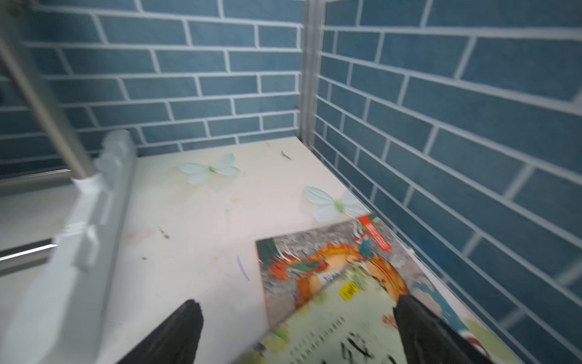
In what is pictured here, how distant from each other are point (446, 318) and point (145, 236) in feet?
1.127

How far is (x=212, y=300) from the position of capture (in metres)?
0.202

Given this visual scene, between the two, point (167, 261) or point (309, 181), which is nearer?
point (167, 261)

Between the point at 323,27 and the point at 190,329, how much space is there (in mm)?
516

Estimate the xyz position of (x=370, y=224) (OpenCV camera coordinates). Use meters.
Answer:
(0.110, 0.047, 0.290)

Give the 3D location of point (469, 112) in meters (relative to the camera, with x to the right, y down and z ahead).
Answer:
(0.197, -0.080, 0.229)

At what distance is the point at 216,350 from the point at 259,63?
1.479 ft

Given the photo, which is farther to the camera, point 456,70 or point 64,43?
point 64,43

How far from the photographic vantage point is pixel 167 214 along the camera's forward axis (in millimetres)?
290

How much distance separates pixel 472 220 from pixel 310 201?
0.675 ft

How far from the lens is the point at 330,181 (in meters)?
0.377

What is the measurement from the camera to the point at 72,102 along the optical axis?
35.8cm

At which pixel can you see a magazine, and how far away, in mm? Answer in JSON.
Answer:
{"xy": [331, 274], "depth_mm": 230}

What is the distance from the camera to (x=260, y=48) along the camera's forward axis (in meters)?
0.416

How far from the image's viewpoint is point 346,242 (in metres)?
0.265

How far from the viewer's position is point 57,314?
143 mm

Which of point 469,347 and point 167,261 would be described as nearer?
point 469,347

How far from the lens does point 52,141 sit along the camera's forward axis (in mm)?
206
